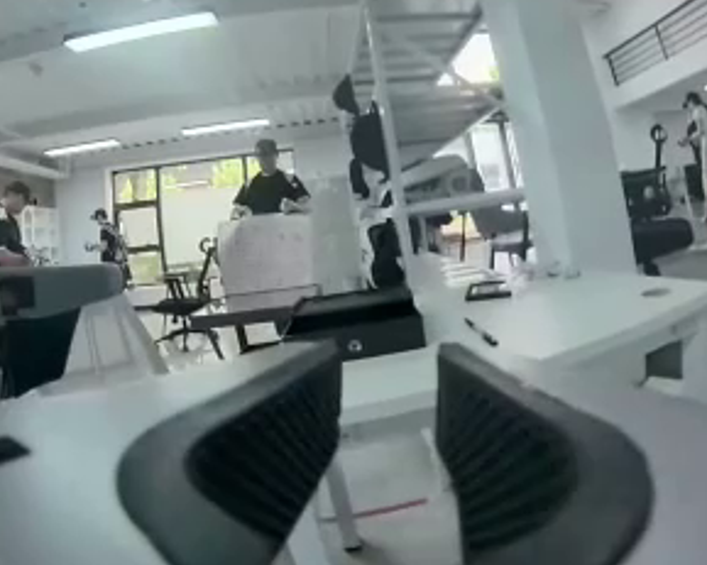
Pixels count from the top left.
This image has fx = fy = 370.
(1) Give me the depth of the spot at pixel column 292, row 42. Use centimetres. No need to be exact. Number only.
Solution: 314
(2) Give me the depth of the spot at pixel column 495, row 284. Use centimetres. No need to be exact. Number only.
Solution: 96
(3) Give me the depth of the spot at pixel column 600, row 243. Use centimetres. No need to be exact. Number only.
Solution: 99
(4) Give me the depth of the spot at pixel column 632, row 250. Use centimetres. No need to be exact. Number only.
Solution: 99
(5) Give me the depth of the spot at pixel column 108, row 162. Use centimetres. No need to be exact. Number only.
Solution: 479
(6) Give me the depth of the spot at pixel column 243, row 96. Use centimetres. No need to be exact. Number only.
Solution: 410
